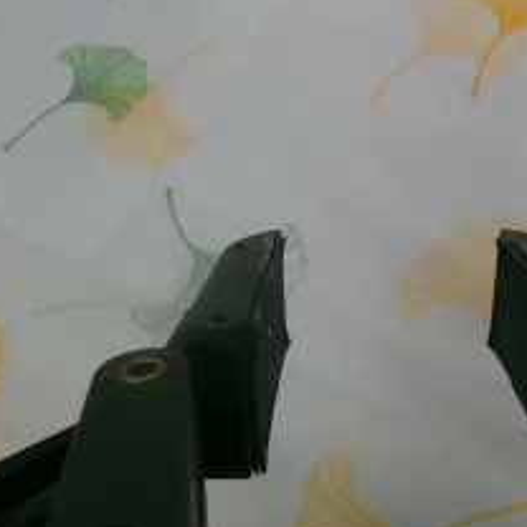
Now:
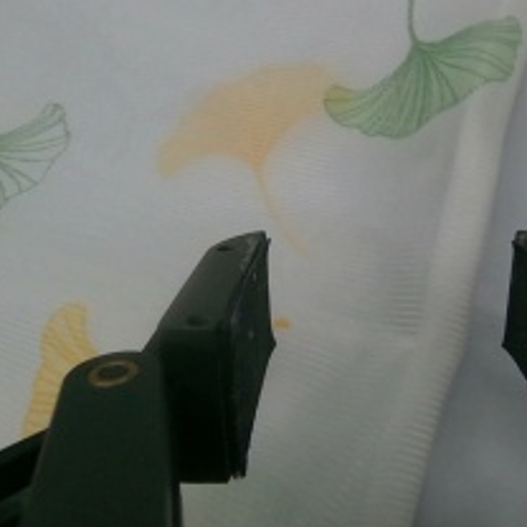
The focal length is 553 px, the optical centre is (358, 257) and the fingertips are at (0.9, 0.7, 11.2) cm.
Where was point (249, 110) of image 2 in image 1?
[487, 261]
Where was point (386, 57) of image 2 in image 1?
out of view
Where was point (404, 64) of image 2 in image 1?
out of view
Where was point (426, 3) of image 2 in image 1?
out of view
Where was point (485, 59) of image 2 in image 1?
out of view
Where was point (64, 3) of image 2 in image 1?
[298, 123]
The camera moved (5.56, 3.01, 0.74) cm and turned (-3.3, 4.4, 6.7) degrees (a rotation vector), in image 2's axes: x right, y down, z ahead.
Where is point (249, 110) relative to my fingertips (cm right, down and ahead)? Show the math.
In image 1: (487, 261)
Lens distortion: small
Corrected for the turn = (487, 261) rotated by (3.3, -4.4, -6.7) degrees = (441, 217)
Shift in x = 441 - 249 = 192 px
Pixels from centre = 441 - 358 = 83 px
Depth = (focal length * move right - pixels from centre * move ahead) / shift = (553 * 5.56 - 83 * 0.74) / 192 = (3074.68 - 61.42) / 192 = 3013.26 / 192 = 15.7 cm
Right of the camera = (x - centre x) * depth / focal length = (249 - 358) * 15.7 / 553 = -3.1 cm
Down from the camera = (y - centre y) * depth / focal length = (110 - 257) * 15.7 / 553 = -4.2 cm
Offset = (right, down, depth) - fingertips = (-3.1, -4.2, 15.7) - (0.9, 0.7, 11.2) = (-4.0, -4.9, 4.5) cm
Between the fingers? no
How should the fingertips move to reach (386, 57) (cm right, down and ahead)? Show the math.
In image 1: out of view, so can't triangulate
Depth by eye: about 15.2 cm
Right of the camera = (x - centre x) * depth / focal length = (386 - 358) * 15.2 / 553 = 0.8 cm
Down from the camera = (y - centre y) * depth / focal length = (57 - 257) * 15.2 / 553 = -5.5 cm
Offset = (right, down, depth) - fingertips = (0.8, -5.5, 15.2) - (0.9, 0.7, 11.2) = (-0.1, -6.2, 4.0) cm
Between the fingers? no
